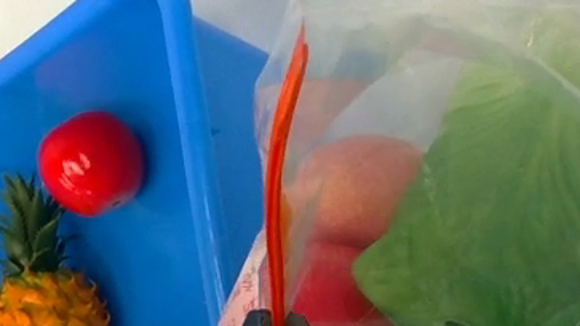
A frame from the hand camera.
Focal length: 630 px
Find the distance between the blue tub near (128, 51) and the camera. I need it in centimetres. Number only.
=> 40.4
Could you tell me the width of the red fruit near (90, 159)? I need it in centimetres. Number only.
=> 8.0
